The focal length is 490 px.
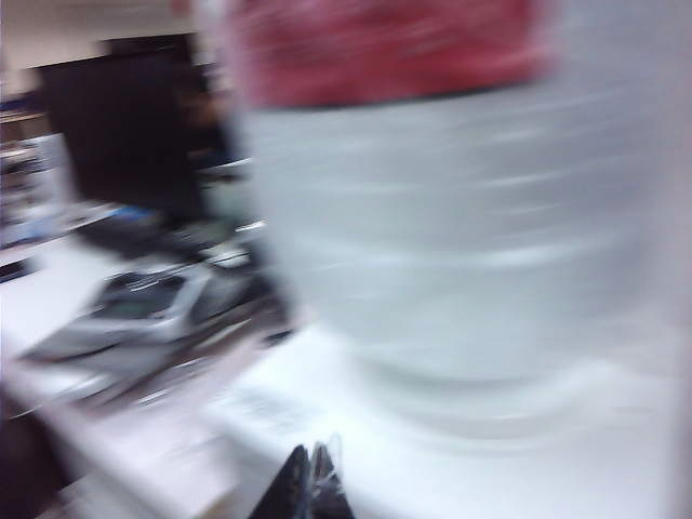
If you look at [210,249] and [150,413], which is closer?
[150,413]

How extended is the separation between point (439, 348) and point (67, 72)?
1.085 m

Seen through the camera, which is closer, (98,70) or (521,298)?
(521,298)

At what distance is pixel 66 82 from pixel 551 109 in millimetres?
1121

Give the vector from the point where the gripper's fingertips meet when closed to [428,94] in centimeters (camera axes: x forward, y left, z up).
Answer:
(11.3, -4.1, 10.6)

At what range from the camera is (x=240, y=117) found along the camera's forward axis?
0.849 ft

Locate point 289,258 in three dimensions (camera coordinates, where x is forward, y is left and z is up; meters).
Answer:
(0.284, 0.036, -0.001)

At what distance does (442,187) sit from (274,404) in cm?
22.1

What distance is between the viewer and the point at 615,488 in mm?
272

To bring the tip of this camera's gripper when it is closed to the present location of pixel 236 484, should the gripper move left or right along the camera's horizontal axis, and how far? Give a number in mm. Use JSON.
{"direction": "left", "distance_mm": 81}

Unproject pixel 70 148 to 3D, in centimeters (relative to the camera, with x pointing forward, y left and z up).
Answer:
(113.0, 64.3, 25.0)

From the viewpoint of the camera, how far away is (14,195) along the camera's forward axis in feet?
5.884

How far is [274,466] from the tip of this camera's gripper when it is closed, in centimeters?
26.1

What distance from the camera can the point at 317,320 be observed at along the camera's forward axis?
306 mm

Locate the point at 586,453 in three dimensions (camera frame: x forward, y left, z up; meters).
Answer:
(0.295, -0.140, -0.117)

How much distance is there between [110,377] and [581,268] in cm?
62.5

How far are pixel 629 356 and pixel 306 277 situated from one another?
0.861 feet

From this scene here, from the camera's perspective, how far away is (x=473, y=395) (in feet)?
1.045

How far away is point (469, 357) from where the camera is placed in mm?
279

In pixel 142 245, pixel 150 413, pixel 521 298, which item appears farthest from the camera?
pixel 142 245

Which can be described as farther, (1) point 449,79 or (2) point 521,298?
(2) point 521,298

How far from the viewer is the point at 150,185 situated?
3.326 feet

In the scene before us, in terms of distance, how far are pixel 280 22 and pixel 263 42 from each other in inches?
0.58

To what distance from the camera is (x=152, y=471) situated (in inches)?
23.35

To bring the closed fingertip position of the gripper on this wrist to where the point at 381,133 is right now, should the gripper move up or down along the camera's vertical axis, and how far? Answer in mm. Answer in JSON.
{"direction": "up", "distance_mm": 93}

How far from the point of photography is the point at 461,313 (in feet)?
0.836

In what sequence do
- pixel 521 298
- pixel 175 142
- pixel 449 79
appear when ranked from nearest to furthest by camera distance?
pixel 449 79 < pixel 521 298 < pixel 175 142
